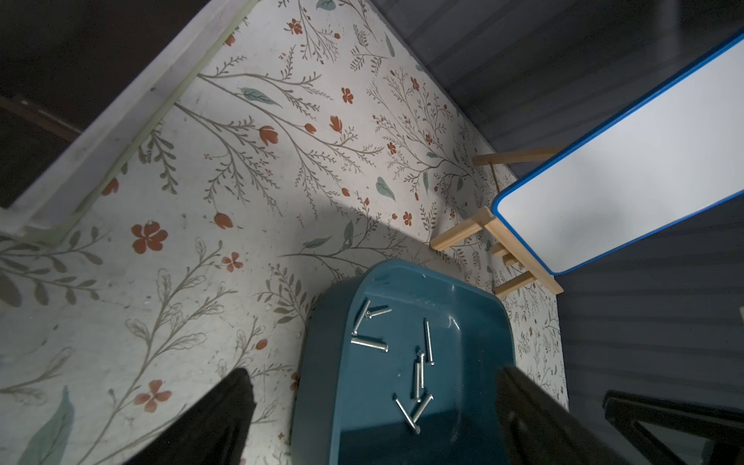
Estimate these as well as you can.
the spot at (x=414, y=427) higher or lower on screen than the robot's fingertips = lower
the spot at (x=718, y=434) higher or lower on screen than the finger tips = lower
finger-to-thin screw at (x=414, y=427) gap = 7.7 in
